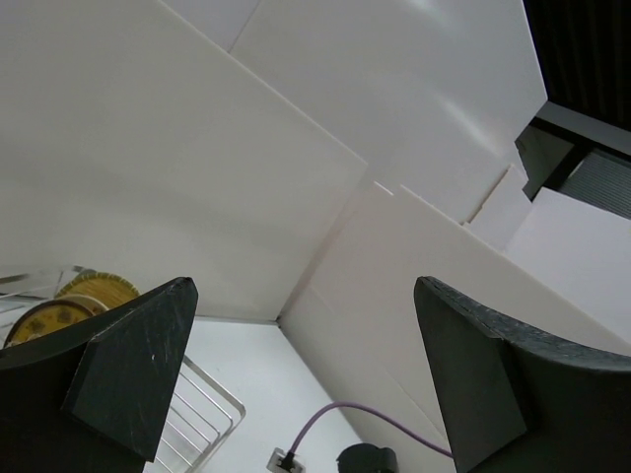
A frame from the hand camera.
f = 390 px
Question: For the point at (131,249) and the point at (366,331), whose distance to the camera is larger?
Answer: the point at (366,331)

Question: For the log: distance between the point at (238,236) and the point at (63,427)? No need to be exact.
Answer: 0.87 m

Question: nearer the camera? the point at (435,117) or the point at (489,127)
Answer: the point at (435,117)

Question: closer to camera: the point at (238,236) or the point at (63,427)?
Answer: the point at (63,427)

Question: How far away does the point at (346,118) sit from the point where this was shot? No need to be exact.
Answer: 0.95 m

